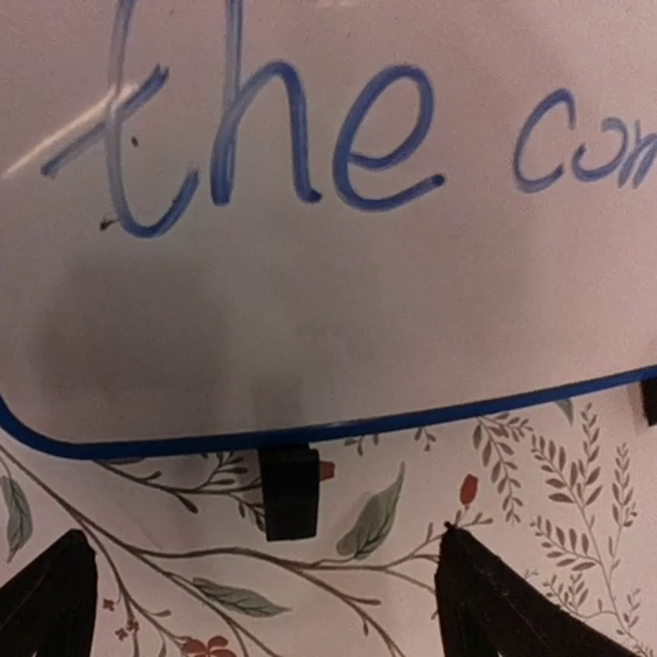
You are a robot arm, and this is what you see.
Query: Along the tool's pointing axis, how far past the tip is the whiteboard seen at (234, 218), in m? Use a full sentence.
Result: Ignoring sideways offset, the whiteboard seen at (234, 218) is ahead of the fingertips along the tool axis by 0.013 metres.
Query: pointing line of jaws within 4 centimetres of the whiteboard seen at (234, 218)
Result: No.
